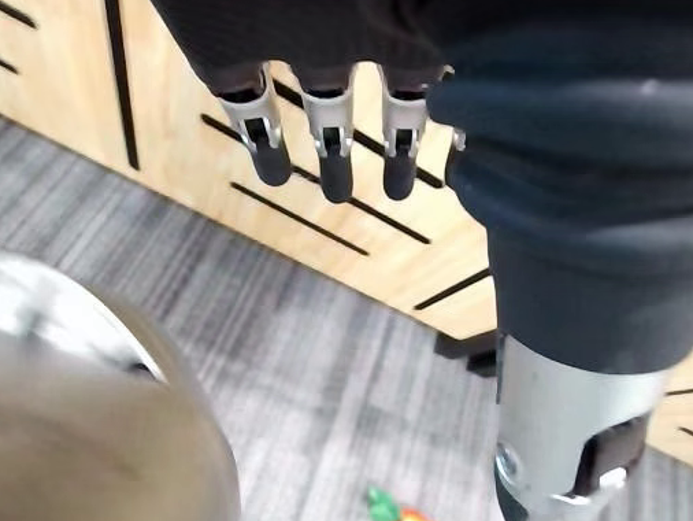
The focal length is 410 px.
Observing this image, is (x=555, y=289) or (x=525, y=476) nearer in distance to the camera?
(x=555, y=289)

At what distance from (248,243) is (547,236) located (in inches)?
29.34

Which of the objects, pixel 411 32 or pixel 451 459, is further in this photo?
pixel 451 459

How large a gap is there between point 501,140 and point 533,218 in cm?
1.3

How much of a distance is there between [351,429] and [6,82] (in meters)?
0.751

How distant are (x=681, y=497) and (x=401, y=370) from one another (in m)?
0.762

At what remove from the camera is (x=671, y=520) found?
33.33 inches

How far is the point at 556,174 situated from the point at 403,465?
761 millimetres

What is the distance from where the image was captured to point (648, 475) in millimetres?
869

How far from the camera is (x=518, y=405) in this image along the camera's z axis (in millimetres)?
90

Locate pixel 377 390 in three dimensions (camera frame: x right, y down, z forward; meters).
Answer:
(0.058, 0.242, 0.752)

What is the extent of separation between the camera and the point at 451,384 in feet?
2.622

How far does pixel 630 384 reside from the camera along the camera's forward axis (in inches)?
2.88

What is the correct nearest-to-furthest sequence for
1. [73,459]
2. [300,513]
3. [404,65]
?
[404,65] < [73,459] < [300,513]

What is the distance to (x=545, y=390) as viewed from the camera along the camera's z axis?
0.082 meters

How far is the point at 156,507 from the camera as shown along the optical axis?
175mm

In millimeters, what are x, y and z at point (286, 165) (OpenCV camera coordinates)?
(-23, -38, 172)

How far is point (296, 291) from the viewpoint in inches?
30.50

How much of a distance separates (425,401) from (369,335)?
168 mm

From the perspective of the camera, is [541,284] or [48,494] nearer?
[541,284]

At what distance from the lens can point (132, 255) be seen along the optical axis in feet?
2.353

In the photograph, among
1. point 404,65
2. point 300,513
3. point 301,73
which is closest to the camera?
point 404,65

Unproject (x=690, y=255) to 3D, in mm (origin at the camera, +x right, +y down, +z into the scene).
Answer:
(50, -1, 57)
